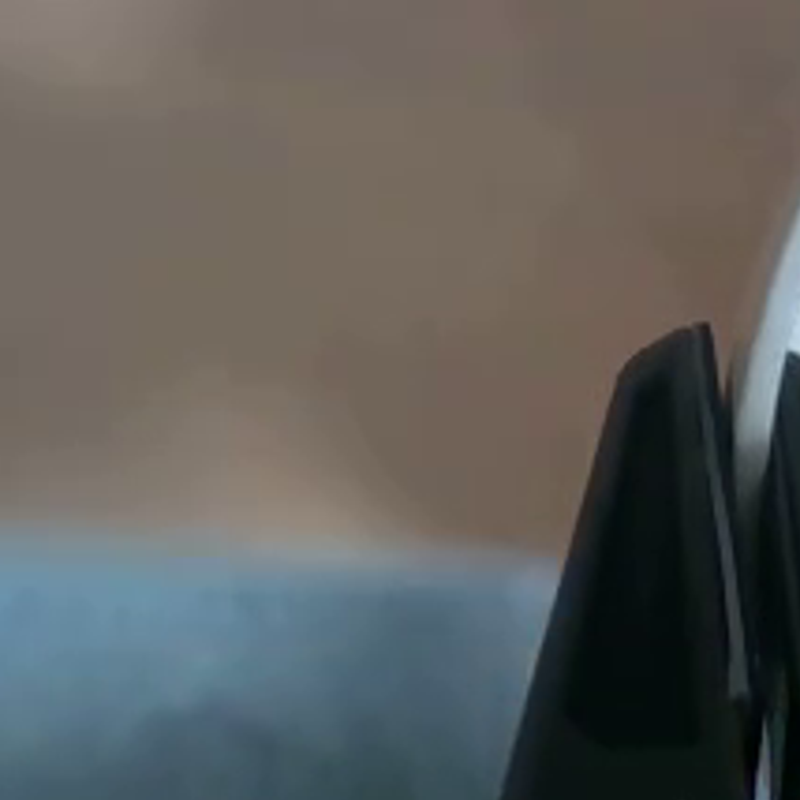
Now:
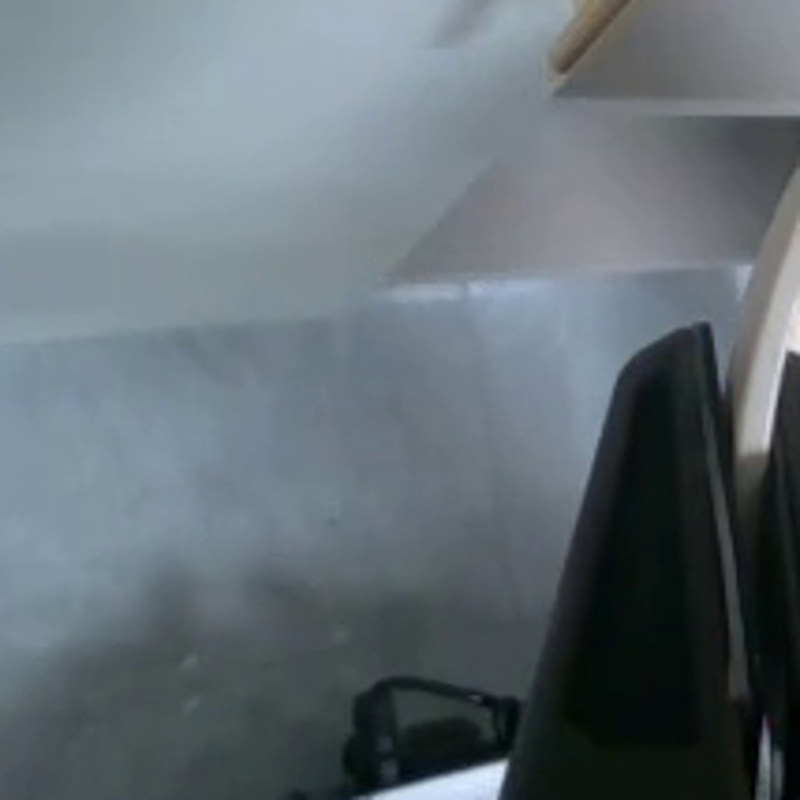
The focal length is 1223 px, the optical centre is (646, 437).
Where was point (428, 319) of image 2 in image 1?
[453, 585]
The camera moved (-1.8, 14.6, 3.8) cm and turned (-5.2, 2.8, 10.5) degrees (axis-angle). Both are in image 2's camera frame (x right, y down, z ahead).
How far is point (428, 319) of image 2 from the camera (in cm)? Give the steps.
In image 1: (453, 585)
Lens distortion: small
Corrected for the turn = (453, 585) rotated by (5.2, -2.8, -10.5) degrees = (414, 513)
Disparity in y = 513 − 319 = 194 px
Pixels from centre = 513 − 437 = 76 px
Depth = (focal length × move down − pixels from centre × move ahead) / disparity = (1223 × 14.6 − 76 × 3.8) / 194 = (17855.8 − 288.8) / 194 = 17567 / 194 = 90.6 cm
